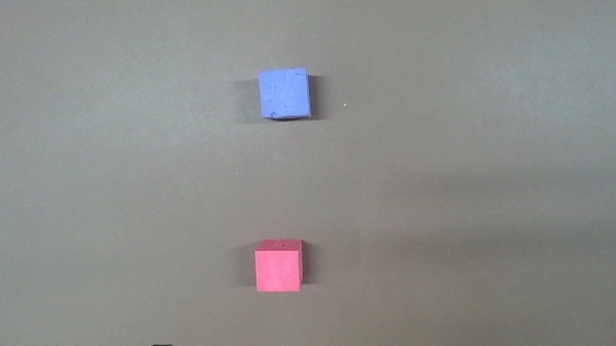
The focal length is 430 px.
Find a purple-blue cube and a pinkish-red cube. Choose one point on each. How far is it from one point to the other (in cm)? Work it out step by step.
Purple-blue cube: pixel (283, 93), depth ≈ 54.4 cm
Pinkish-red cube: pixel (278, 266), depth ≈ 58.5 cm
Offset in the image plane ≈ 22.7 cm
Depth offset = 58.5 − 54.4 = 4.1 cm
Distance = √(offset in the image plane² + depth offset²) = √(22.7² + 4.1²) = 23.1 cm
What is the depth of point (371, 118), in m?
0.605
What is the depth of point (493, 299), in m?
0.651
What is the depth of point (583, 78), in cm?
59.1
